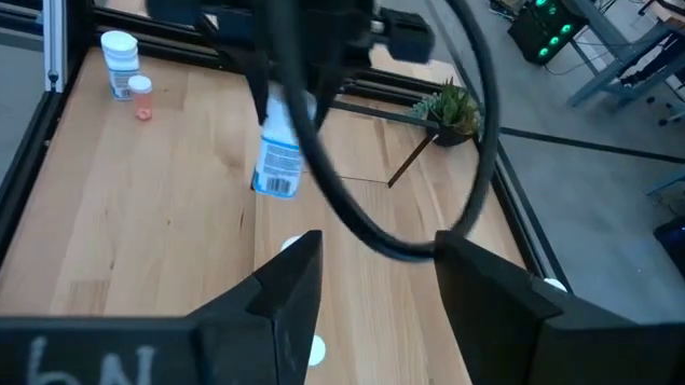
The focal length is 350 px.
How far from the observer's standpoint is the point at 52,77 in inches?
18.43

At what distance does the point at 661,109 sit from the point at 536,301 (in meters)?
5.106

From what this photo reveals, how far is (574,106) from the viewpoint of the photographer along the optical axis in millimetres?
3075

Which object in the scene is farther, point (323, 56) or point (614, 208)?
point (614, 208)

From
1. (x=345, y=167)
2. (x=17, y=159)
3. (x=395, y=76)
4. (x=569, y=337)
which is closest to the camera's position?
(x=569, y=337)

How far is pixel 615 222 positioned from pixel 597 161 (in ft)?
1.918

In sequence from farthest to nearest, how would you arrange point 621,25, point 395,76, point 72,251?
point 621,25 > point 395,76 > point 72,251

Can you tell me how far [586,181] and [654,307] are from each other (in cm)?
88.1

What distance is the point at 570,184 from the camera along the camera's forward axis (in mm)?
2379

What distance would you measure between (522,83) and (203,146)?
3.118 meters

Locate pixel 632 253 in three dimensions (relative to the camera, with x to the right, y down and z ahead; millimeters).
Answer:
(1826, 387, 2197)

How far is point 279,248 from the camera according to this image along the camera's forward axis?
1.375 ft

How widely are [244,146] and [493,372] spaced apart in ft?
1.678

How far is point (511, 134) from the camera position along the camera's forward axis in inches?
97.57

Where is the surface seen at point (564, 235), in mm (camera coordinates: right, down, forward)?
(1313, 255, 2068)

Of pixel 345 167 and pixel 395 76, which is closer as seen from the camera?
pixel 345 167

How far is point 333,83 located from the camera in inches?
10.18

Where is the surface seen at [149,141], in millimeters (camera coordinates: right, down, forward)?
(-268, -70, 485)

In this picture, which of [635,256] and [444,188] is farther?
[635,256]

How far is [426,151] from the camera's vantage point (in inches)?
27.05

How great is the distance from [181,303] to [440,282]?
37.1 centimetres

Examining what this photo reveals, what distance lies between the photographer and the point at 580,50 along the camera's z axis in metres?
3.396

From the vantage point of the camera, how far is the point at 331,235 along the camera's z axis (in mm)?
455
